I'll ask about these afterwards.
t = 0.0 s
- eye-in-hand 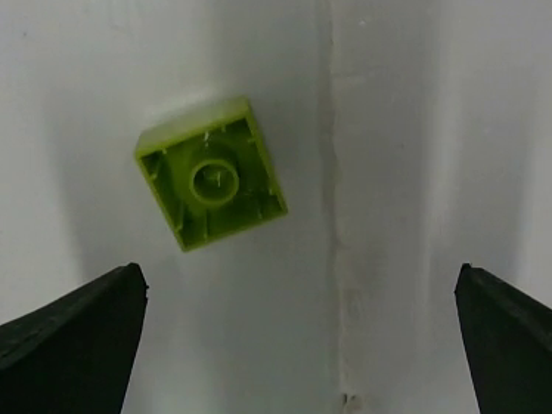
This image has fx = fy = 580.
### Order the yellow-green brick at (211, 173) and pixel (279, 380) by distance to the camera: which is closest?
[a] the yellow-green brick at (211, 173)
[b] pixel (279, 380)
a

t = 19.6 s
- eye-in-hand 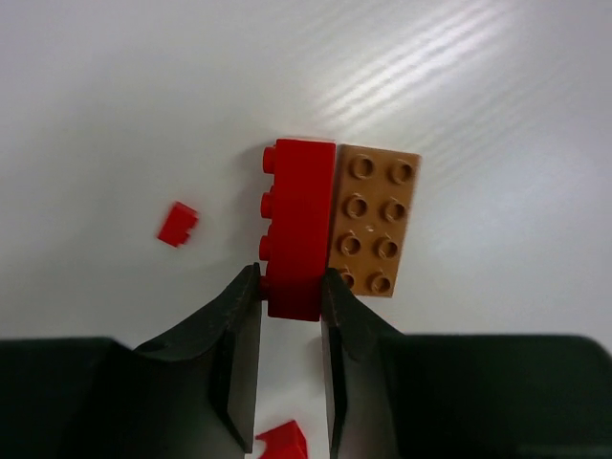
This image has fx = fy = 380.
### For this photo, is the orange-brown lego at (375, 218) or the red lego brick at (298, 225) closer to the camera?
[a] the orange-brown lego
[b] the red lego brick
b

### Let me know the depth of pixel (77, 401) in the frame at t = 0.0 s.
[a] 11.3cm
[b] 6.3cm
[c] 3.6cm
a

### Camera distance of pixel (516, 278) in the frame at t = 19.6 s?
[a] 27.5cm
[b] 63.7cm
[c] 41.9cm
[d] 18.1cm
d

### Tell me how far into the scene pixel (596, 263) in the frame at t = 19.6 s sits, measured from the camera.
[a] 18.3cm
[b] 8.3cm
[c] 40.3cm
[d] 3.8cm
a

